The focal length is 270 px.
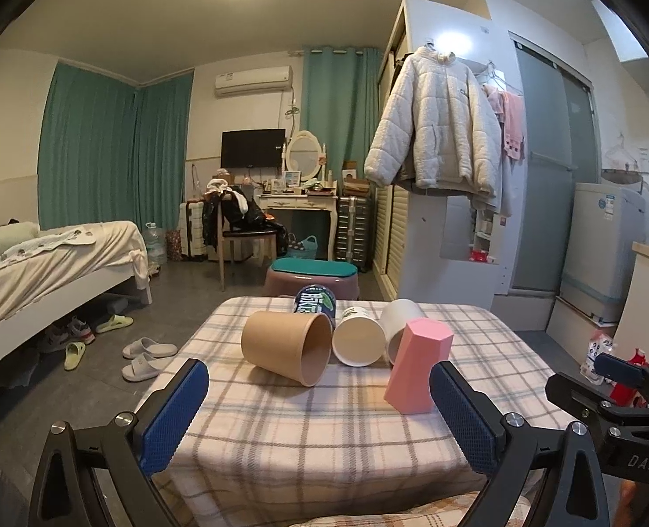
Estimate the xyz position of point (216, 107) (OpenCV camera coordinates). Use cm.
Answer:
(-125.6, -188.5, 264.5)

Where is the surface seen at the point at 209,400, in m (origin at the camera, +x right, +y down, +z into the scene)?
(-0.130, 0.152, 0.257)

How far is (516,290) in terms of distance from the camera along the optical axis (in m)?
1.39

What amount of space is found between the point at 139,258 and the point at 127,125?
2658 mm

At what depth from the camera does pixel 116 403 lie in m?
0.72

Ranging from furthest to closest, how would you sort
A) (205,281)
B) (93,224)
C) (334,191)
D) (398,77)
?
(334,191) → (205,281) → (93,224) → (398,77)

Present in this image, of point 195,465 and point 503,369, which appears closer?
point 195,465

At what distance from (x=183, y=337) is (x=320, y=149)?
7.187ft

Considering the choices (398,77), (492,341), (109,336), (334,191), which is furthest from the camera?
(334,191)

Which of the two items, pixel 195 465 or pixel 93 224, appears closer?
pixel 195 465

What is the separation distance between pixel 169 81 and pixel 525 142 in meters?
3.95

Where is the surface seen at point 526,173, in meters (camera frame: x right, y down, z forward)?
(1.202, -0.568, 1.221)

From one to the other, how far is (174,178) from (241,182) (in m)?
1.02

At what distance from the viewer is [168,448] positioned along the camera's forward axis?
6.1 cm

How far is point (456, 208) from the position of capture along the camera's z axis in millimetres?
1411

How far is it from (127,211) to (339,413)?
392.7 cm

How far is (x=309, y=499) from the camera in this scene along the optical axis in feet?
0.60

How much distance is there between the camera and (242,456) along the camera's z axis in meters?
0.19

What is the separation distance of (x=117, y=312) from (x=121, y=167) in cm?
246.0

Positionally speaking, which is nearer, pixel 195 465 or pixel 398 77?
pixel 195 465

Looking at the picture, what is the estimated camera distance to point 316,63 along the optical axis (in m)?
2.42

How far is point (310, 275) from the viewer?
0.89 m

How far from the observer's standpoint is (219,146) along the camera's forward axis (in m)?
2.76
